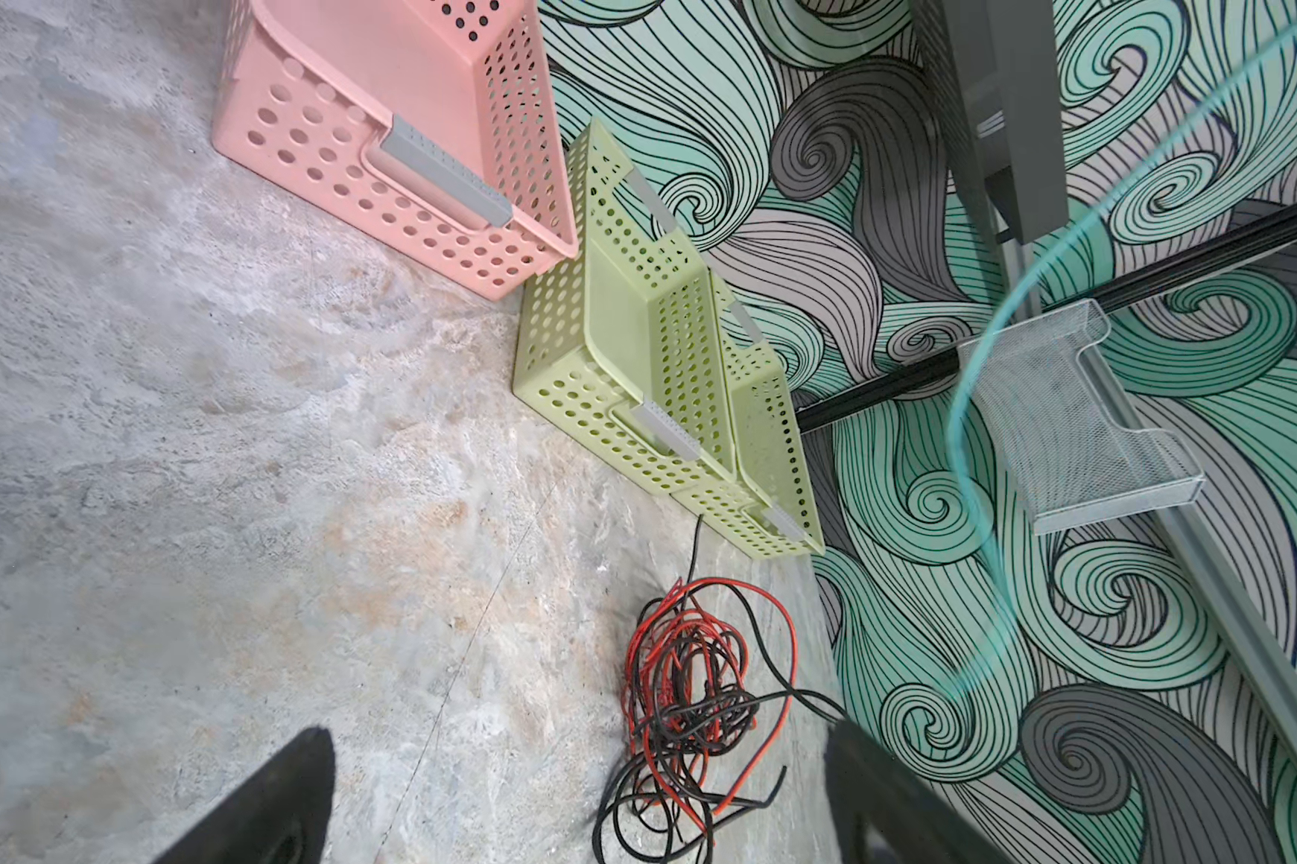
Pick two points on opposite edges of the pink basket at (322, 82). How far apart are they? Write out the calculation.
Real size: about 23.1 cm
Edge pixels: (217, 149), (561, 149)
Apparent size = 561 - 217 = 344 px
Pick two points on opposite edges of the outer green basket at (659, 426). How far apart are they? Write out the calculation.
Real size: about 30.4 cm
Edge pixels: (587, 128), (631, 479)
Apparent size = sqrt((631 - 587)^2 + (479 - 128)^2) = 354 px
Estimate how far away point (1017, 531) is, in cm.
70.8
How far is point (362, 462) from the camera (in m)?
0.270
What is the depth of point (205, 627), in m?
0.196
